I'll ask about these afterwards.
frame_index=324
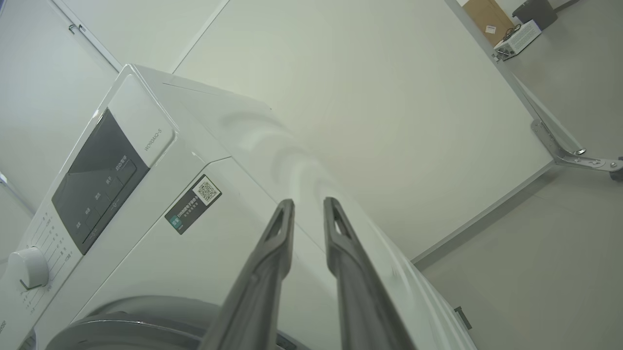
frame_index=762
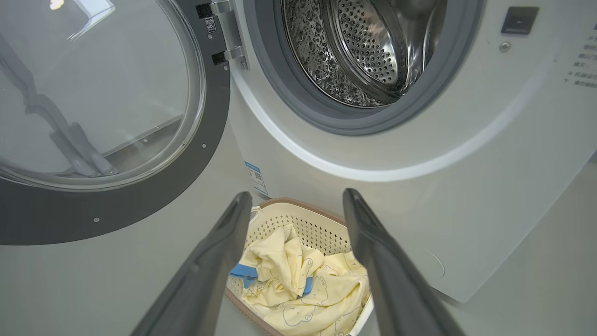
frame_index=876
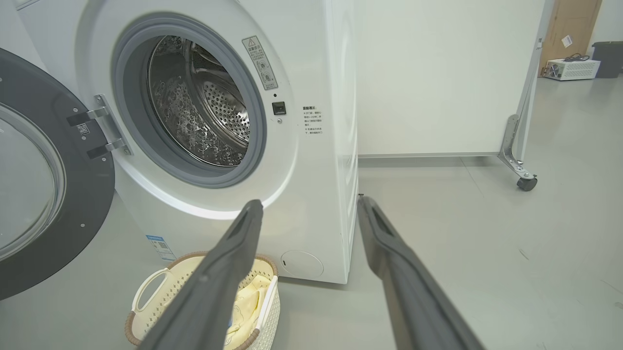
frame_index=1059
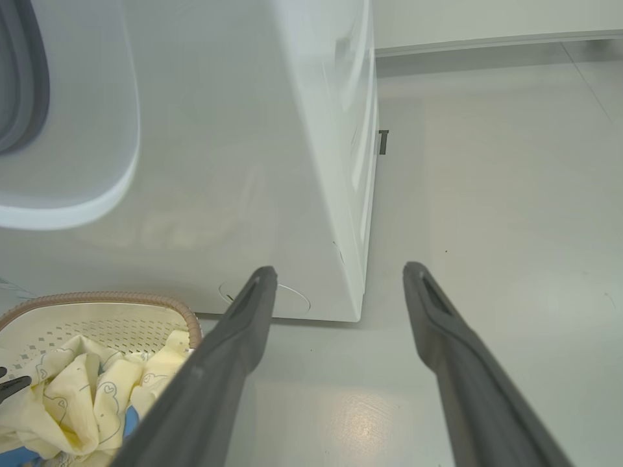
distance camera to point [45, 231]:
33.0 cm.
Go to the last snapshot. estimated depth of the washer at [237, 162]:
20.5 cm.
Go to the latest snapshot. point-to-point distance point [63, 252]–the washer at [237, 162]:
28.0 cm.
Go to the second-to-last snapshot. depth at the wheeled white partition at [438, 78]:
88.6 cm.
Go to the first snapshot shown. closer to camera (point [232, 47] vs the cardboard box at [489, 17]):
Point [232, 47].
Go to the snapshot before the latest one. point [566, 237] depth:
63.9 cm.
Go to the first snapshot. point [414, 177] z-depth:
83.3 cm.
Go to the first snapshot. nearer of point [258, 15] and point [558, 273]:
Point [558, 273].
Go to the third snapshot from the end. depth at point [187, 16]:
34.8 cm.
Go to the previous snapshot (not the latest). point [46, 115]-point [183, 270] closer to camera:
Point [46, 115].
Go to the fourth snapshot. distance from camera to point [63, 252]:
36.4 cm.
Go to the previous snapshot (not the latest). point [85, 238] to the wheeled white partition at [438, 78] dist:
114.1 cm.
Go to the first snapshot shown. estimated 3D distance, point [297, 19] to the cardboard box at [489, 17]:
289.8 cm.
